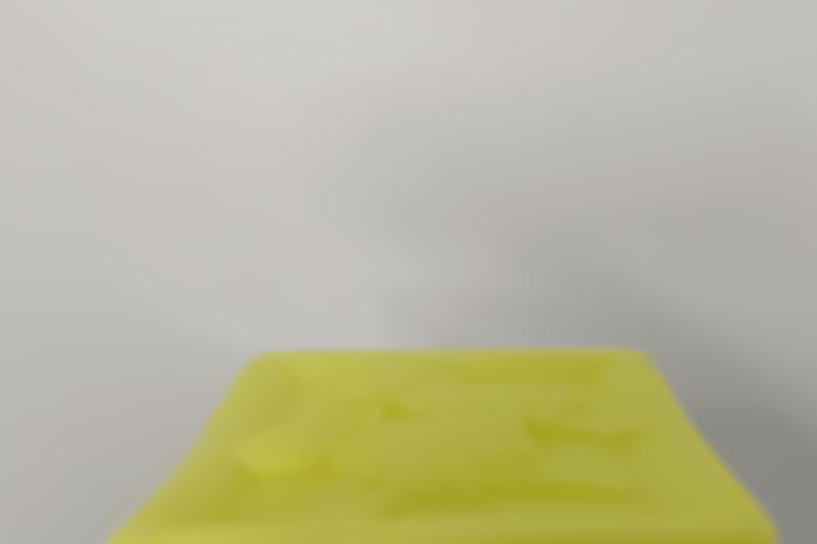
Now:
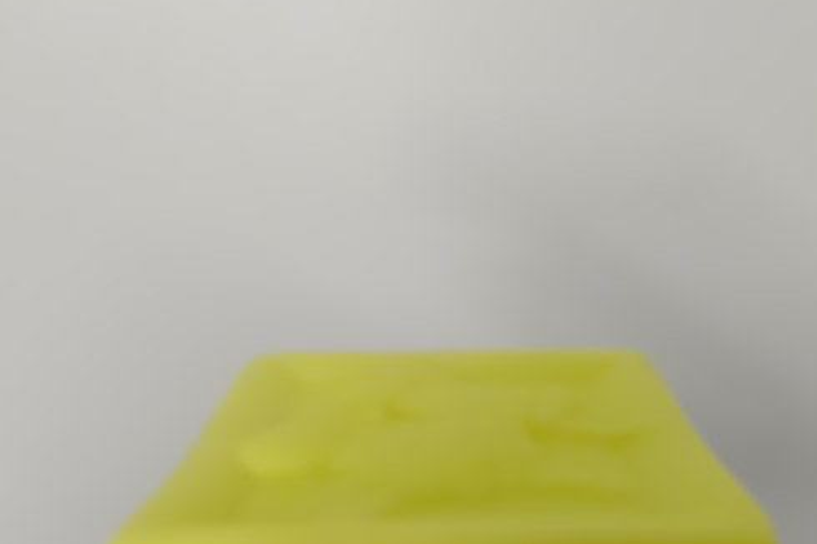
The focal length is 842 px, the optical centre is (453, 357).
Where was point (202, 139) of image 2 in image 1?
[34, 152]
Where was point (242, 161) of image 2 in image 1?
[104, 188]
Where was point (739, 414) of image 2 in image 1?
out of view
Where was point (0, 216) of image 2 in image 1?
out of view
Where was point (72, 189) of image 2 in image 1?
out of view
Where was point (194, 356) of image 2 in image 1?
[39, 502]
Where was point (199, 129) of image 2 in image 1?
[27, 135]
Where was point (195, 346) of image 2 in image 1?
[41, 486]
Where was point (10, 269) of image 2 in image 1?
out of view
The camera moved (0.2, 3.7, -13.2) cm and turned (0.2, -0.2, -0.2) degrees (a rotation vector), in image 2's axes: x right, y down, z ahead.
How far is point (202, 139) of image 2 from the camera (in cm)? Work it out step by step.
Same point in image 1: (34, 152)
Lens distortion: small
Corrected for the turn = (34, 152) rotated by (-0.2, 0.2, 0.2) degrees = (39, 154)
Disparity in x = 39 - 202 = -163 px
Pixels from centre = 39 - 453 = -414 px
Depth = (focal length * move right - pixels from centre * move ahead) / disparity = (842 * 0.2 - (-414) * (-13.2)) / (-163) = (168.4 - 5464.8) / (-163) = -5296.4 / (-163) = 32.5 cm
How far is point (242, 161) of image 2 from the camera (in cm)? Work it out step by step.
Same point in image 1: (104, 188)
Lens distortion: small
Corrected for the turn = (104, 188) rotated by (-0.2, 0.2, 0.2) degrees = (108, 190)
Disparity in x = 108 - 242 = -134 px
Pixels from centre = 108 - 453 = -345 px
Depth = (focal length * move right - pixels from centre * move ahead) / disparity = (842 * 0.2 - (-345) * (-13.2)) / (-134) = (168.4 - 4554) / (-134) = -4385.6 / (-134) = 32.7 cm
